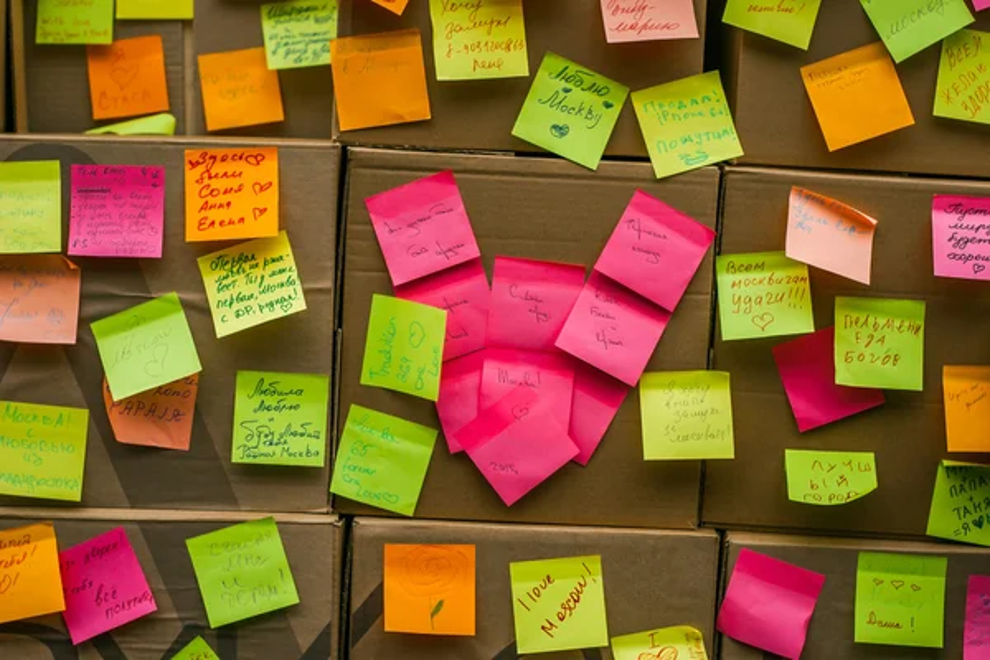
How far do you reckon the pink sticky note at (103, 586) is from the point at (53, 505) in inches?
Roughly 3.2 inches.
So how far away from us is the orange sticky note at (857, 96) in this picture in inches?
Roughly 44.2 inches.
Give me the range from the camera to the pink sticky note at (103, 586). Use inches.
Roughly 44.2 inches.
At what distance from the camera does the sticky note at (655, 249) appear in inches?
Roughly 44.1 inches.
the cardboard box at (548, 235) further than 75 inches from cam
(yes/no)
No.
I want to know how far the green sticky note at (570, 111) is from the camera. Use inches.
Roughly 44.3 inches.
Distance of the orange sticky note at (857, 96) relative to the cardboard box at (548, 235) in inches?
Roughly 11.1 inches.
I want to know how far the point at (962, 497) is from the camera. Use inches.
Roughly 45.1 inches.
